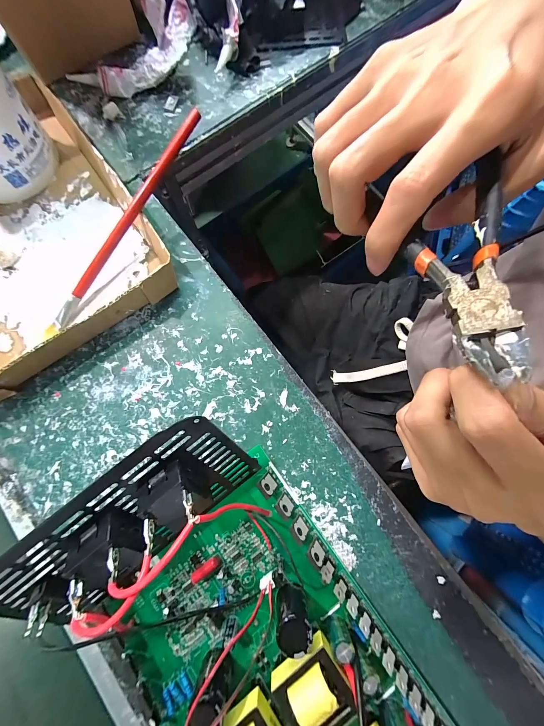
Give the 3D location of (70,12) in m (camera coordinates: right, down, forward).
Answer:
(-0.206, -0.357, 0.275)

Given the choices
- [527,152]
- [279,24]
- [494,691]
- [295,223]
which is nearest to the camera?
[527,152]

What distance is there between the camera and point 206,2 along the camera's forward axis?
1.045 ft

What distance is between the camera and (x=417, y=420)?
0.121 metres

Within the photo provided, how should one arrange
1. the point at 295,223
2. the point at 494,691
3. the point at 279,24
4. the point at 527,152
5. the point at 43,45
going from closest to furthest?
the point at 527,152 → the point at 494,691 → the point at 43,45 → the point at 279,24 → the point at 295,223

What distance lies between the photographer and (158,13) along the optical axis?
32.6cm

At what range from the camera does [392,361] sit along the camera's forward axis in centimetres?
41.9

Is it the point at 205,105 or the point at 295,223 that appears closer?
the point at 205,105

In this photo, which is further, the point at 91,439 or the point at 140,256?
the point at 140,256

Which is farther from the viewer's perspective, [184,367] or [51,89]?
[51,89]

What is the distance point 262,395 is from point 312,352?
276mm

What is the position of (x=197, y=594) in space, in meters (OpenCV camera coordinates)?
(-0.062, 0.192, 0.224)

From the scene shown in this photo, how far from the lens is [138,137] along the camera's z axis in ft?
1.046

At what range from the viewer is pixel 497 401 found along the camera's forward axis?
0.099 meters

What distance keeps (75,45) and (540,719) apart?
77.6cm

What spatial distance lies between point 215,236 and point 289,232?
23.8 cm

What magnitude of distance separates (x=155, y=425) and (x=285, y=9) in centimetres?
50.4

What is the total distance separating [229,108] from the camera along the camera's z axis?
32.6 cm

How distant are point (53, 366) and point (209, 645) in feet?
0.925

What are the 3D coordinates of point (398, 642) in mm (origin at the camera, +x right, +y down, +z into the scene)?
(102, 224, 217)

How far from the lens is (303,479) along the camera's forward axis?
246 mm

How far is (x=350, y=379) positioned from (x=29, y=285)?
44.4 centimetres

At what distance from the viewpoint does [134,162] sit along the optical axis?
1.033 ft
